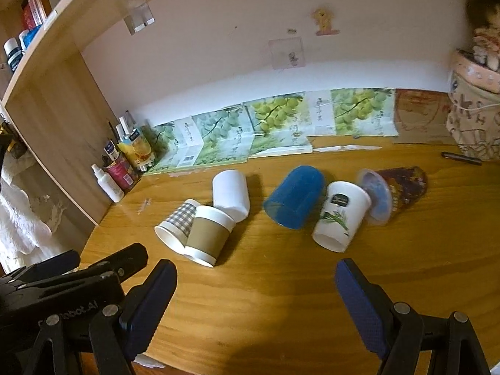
What is the true length of the frosted white cup seen at (346, 204), not its size in pixels? 100 millimeters
